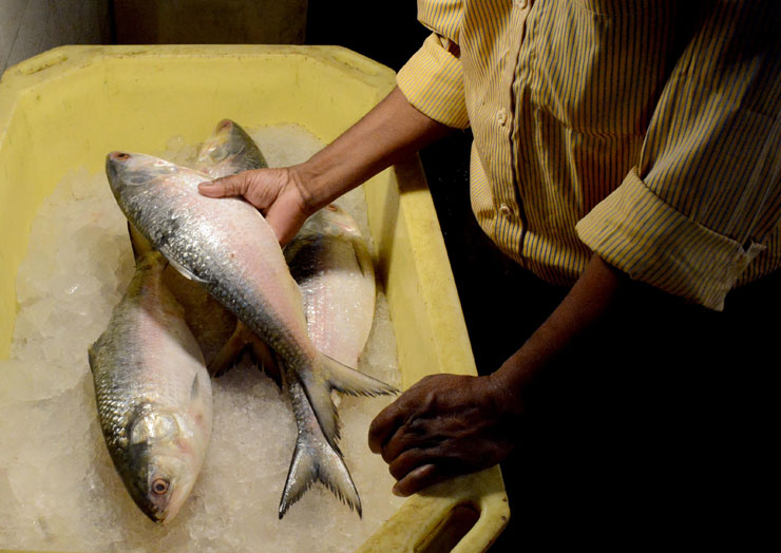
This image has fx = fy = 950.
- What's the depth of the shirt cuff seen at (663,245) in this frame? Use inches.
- 33.2 inches
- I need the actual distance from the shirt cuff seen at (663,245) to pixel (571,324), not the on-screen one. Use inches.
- 4.6 inches
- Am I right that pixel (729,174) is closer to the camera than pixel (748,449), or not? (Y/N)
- Y
